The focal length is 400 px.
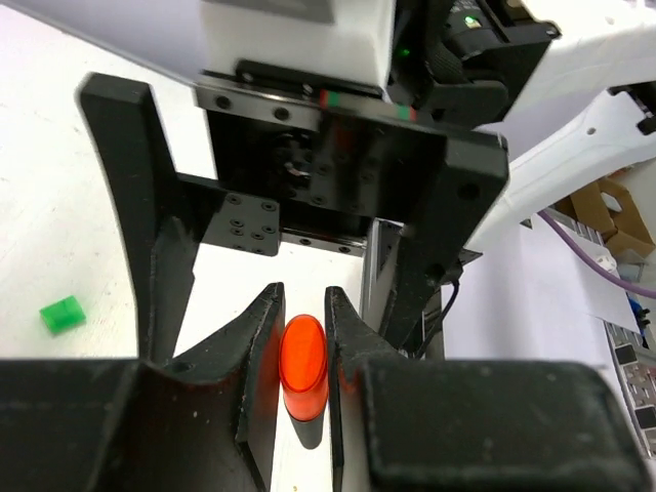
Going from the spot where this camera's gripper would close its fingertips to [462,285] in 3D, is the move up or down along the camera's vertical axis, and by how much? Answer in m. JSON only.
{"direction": "down", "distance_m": 0.040}

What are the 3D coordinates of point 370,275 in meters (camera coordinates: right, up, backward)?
(0.070, -0.035, -0.564)

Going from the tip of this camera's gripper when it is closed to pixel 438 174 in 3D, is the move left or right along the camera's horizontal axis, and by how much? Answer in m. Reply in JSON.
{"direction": "right", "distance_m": 0.041}

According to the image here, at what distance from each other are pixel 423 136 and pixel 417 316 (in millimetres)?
66

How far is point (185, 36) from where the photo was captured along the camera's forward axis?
610 millimetres

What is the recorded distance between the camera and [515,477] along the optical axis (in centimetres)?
2.9

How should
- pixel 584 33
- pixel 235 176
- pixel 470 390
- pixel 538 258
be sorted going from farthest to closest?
pixel 538 258, pixel 584 33, pixel 235 176, pixel 470 390

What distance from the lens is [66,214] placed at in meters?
0.433

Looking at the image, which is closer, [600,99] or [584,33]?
[584,33]

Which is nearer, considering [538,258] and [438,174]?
[438,174]

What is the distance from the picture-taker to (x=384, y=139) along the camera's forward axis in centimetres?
13.0

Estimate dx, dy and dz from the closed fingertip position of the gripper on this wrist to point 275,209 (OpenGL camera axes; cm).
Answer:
(-1.4, 3.4, -2.3)

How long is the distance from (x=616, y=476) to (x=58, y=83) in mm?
652

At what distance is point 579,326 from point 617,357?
0.089m

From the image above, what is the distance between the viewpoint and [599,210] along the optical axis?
2.162 meters

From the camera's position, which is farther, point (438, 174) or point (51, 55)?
point (51, 55)

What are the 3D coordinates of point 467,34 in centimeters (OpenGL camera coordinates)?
(7.2, 10.5, -19.4)

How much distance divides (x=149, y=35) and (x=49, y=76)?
16.6cm

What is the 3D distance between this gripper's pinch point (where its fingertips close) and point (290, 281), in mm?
361

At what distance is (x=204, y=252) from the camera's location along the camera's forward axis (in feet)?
1.568

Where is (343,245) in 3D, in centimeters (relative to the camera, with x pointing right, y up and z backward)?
(1.2, 0.2, -19.8)

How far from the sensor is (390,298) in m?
0.150

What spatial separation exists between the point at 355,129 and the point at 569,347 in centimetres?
70.8

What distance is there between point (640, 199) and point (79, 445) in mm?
2976

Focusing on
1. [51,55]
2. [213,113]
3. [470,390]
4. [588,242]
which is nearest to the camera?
[470,390]

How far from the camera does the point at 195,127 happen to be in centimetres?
57.6

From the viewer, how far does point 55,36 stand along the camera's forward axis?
55.8cm
